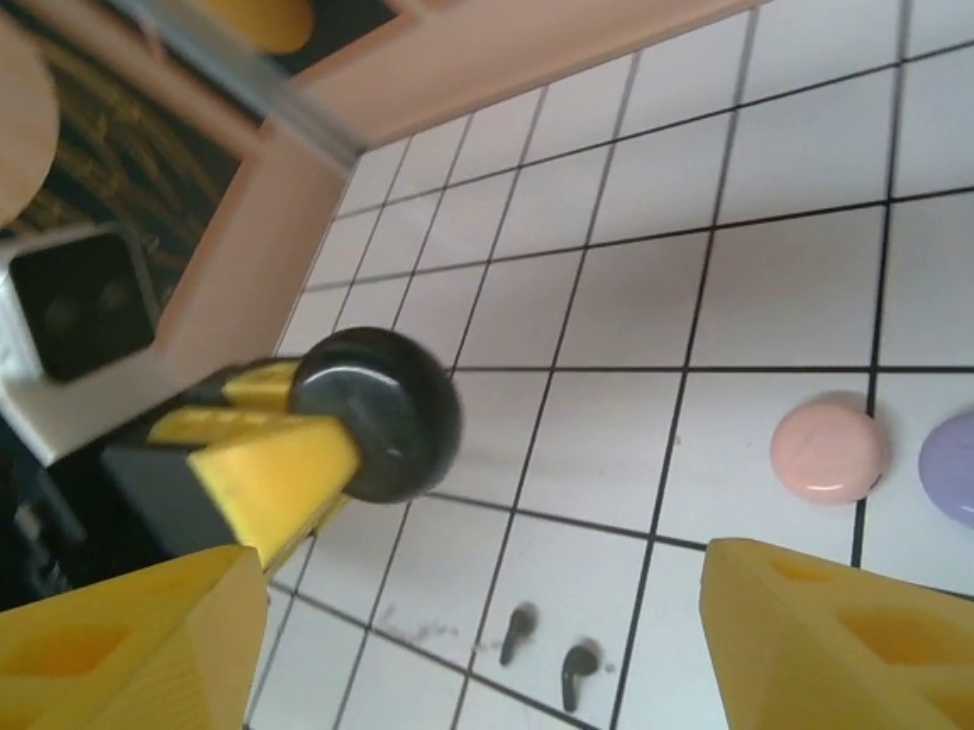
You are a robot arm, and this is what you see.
With the camera's rightward direction counted as positive, is the sideways correction the gripper needs to line up with the pink disc located at [829, 447] negative or positive? positive
Scanning sideways across the image, starting from which edge, right or left, would the pink disc located at [829, 447] turn up sooner? right
Looking at this photo directly, which side of the picture is the lilac disc located at [968, 464] on, left or right? right
